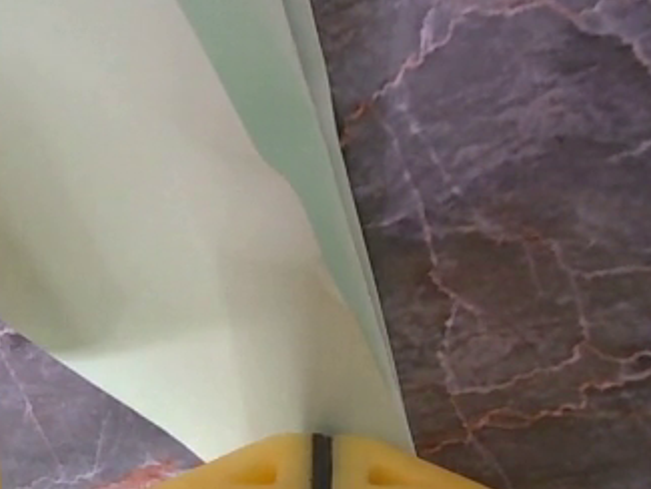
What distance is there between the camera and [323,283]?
0.085 metres

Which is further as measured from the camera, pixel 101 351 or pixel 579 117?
pixel 101 351

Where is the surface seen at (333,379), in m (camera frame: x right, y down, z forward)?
(0.001, 0.015, 0.090)

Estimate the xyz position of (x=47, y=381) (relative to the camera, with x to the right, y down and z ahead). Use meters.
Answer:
(-0.040, 0.020, 0.116)

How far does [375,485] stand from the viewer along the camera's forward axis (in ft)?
0.259

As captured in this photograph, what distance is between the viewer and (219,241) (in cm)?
8.8

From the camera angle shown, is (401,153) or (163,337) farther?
(163,337)

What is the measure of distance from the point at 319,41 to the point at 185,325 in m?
0.039

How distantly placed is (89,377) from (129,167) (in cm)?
3.4

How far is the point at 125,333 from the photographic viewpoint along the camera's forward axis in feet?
0.332

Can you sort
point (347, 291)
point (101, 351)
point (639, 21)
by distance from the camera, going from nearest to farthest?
1. point (639, 21)
2. point (347, 291)
3. point (101, 351)

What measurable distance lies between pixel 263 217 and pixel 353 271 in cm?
1.1

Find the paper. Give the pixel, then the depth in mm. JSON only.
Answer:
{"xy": [23, 105], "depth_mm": 95}

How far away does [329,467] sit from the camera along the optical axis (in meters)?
0.082

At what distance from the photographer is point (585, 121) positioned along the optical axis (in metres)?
0.069

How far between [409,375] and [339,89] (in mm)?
32

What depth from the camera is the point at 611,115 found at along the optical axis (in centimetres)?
6.8

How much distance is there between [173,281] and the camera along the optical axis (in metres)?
0.094
